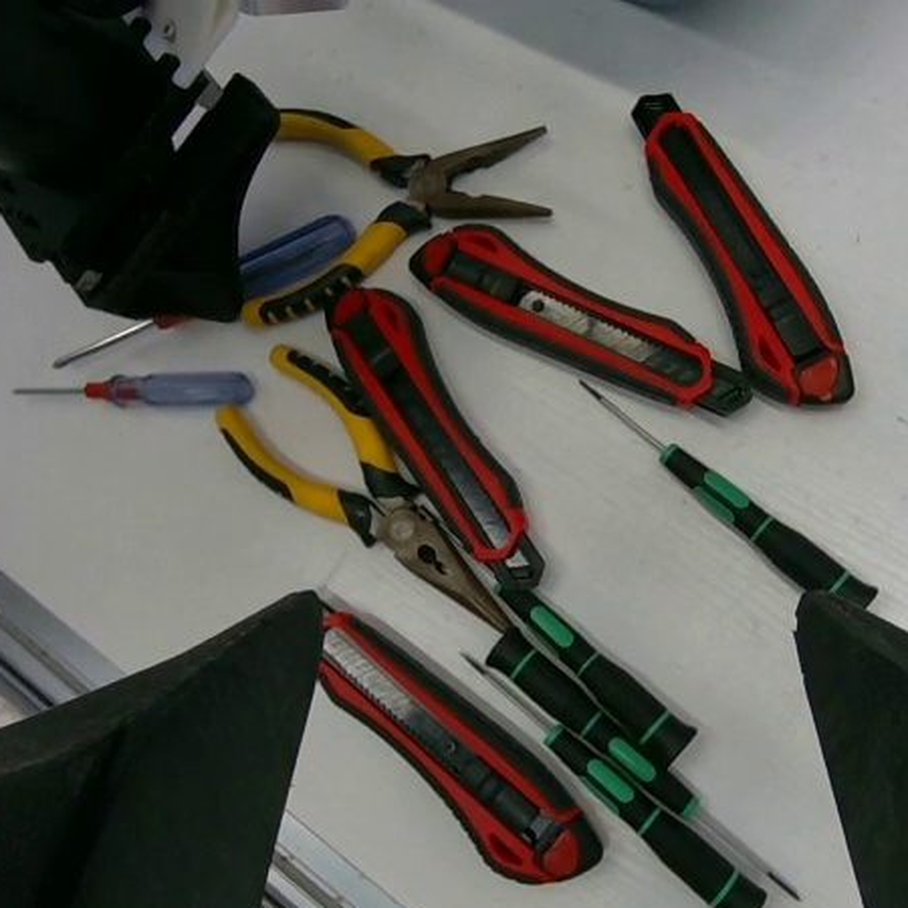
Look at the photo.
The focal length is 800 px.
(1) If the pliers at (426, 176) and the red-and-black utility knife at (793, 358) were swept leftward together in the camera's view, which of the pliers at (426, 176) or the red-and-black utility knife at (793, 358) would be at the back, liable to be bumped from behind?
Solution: the red-and-black utility knife
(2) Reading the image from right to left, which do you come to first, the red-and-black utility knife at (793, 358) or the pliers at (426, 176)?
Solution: the red-and-black utility knife
